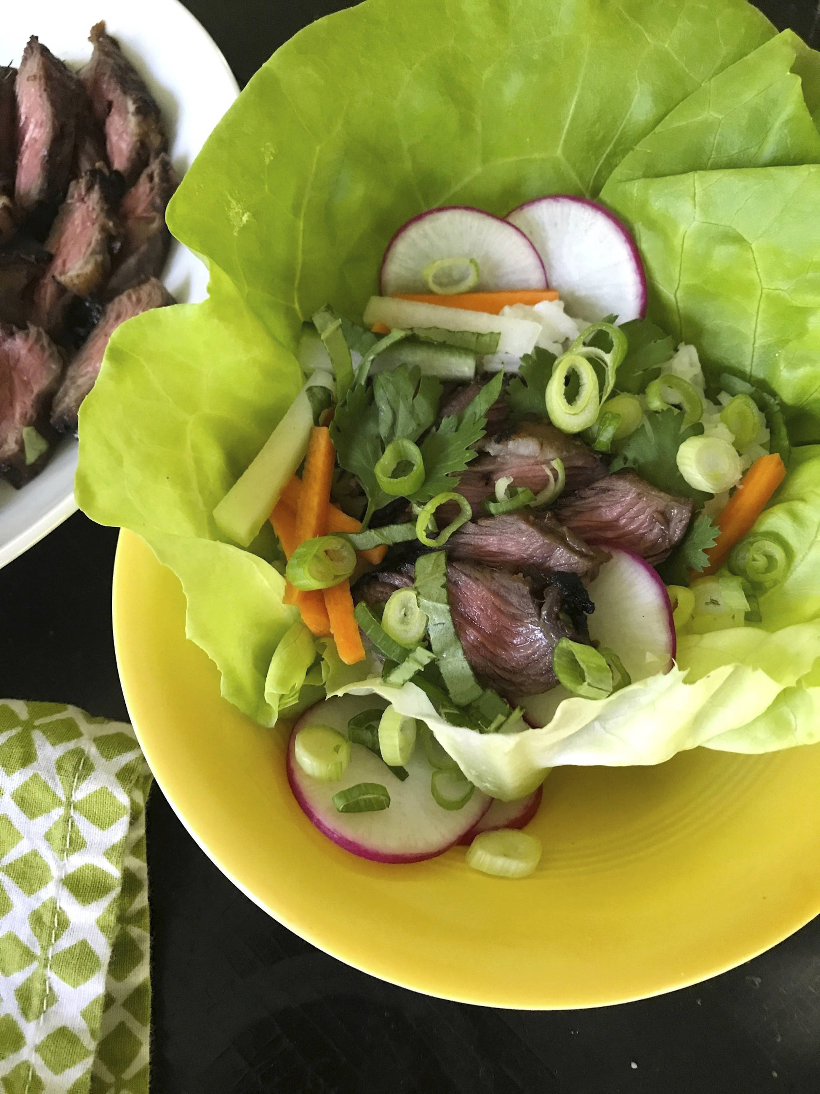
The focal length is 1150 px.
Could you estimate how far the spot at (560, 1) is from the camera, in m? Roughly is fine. 0.24
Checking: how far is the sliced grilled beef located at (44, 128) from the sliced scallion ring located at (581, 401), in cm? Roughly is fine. 17
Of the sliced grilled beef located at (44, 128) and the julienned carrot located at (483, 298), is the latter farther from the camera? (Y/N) N
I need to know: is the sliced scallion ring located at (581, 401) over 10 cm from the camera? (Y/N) Y
